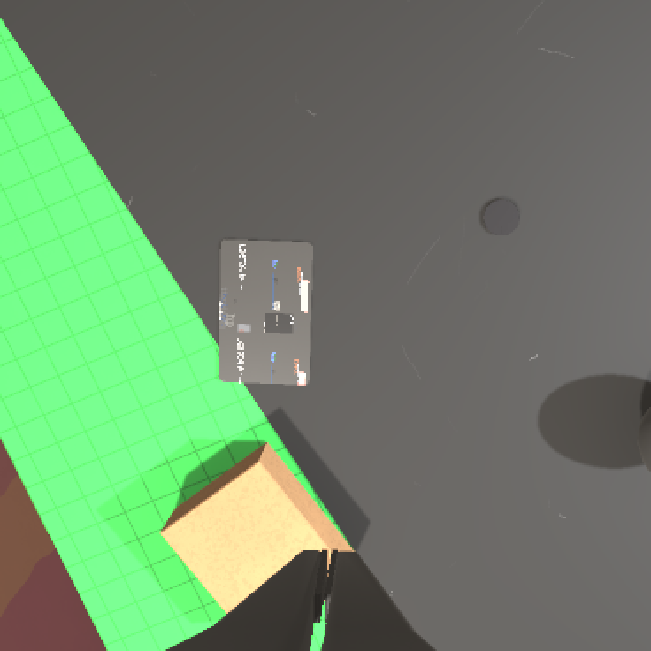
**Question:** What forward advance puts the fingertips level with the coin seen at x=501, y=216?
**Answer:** About 0.279 meters

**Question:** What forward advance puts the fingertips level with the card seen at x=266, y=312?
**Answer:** About 0.277 meters

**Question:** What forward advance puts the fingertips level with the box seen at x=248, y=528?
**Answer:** About 0.246 meters

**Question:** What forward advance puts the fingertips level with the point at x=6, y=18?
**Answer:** About 0.279 meters

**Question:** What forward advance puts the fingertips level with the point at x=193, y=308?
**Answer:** About 0.277 meters

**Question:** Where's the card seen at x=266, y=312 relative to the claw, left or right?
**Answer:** Left

